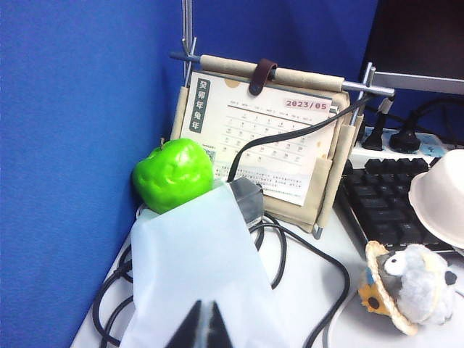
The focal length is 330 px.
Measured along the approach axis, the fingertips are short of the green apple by 21 centimeters.
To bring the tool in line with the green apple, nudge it left.
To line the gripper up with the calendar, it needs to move 2 centimeters right.
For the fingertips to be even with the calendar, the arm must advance 28 centimeters.
